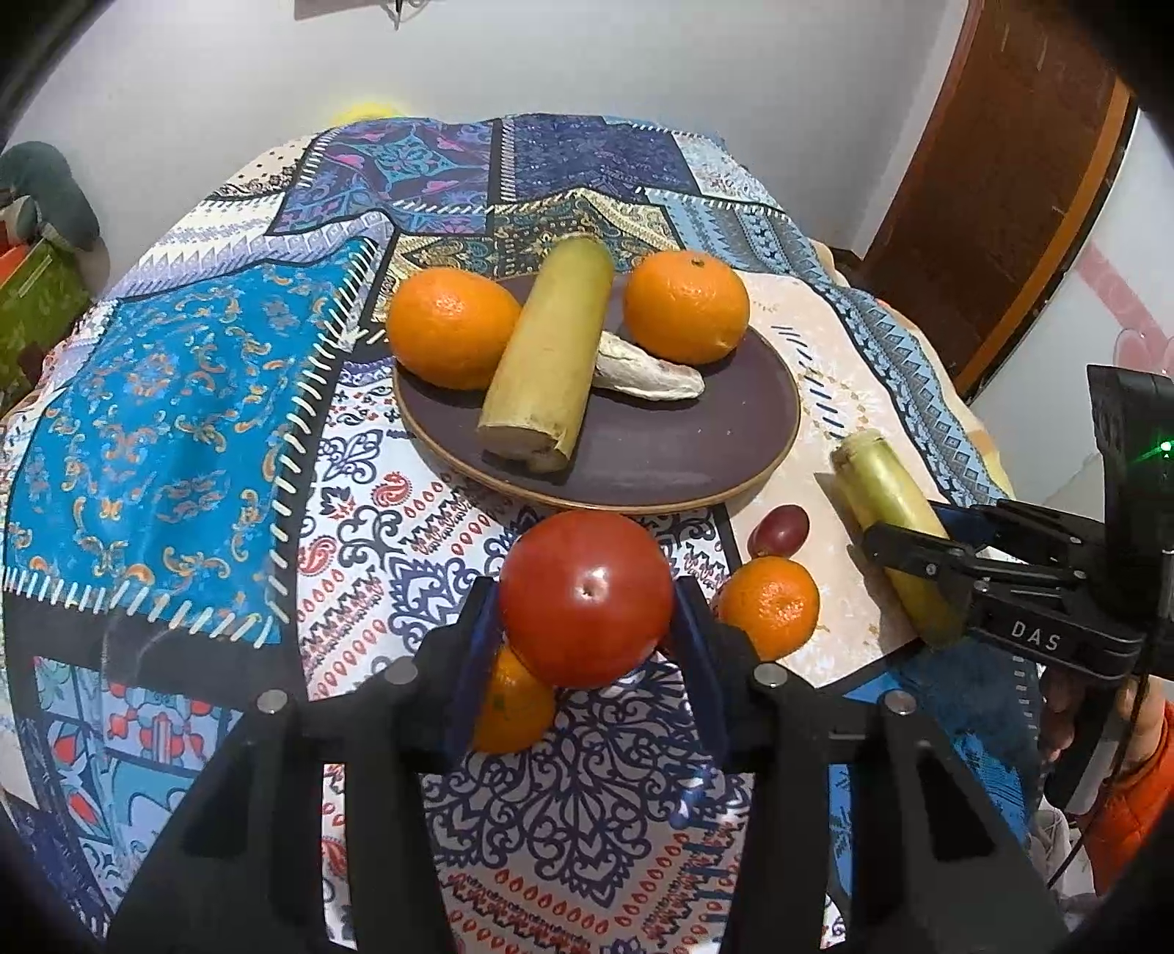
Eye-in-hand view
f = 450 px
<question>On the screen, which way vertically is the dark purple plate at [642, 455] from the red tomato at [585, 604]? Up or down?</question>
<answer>Up</answer>
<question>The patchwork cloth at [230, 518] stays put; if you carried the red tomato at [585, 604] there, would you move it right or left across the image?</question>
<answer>Left</answer>
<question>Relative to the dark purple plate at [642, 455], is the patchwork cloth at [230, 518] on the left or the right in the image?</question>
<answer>Left</answer>
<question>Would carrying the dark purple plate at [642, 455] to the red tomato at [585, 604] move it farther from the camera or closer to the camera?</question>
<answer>Closer</answer>
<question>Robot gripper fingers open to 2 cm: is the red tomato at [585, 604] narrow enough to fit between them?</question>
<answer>No</answer>
